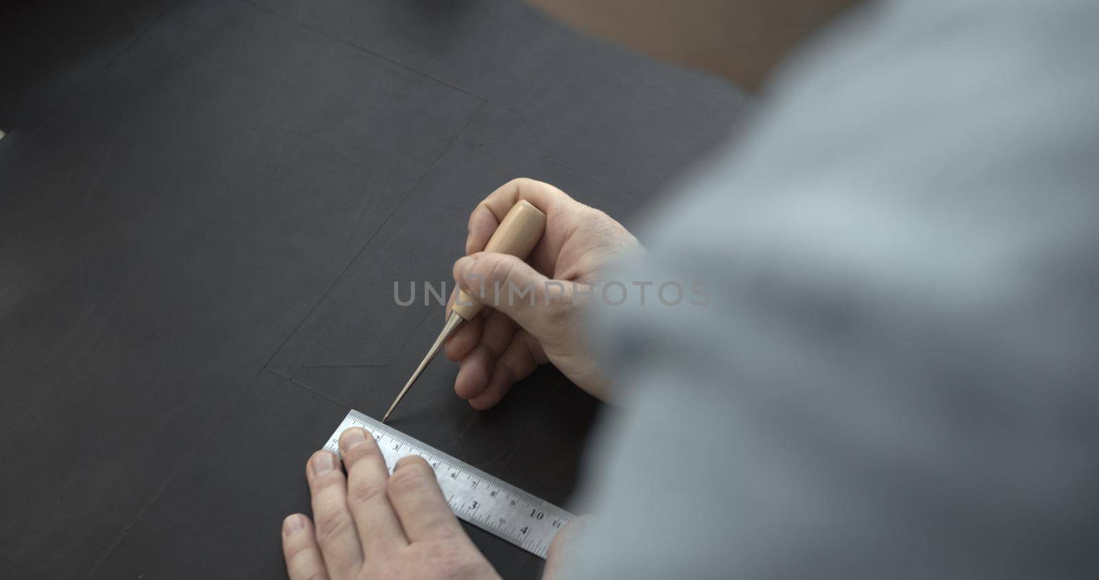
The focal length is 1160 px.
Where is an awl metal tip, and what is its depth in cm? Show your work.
Location: (428, 358)
Edges: (382, 422), (459, 315)
Span in the image = √((459 − 382)² + (422 − 315)²) = 132 px
Actual span ≈ 6.1 cm
Distance from the camera = focal length × actual span / span in the image = 1160 × 6.1 / 132 = 53.6 cm
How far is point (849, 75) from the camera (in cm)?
22.1
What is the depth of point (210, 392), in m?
0.563
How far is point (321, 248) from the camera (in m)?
0.607
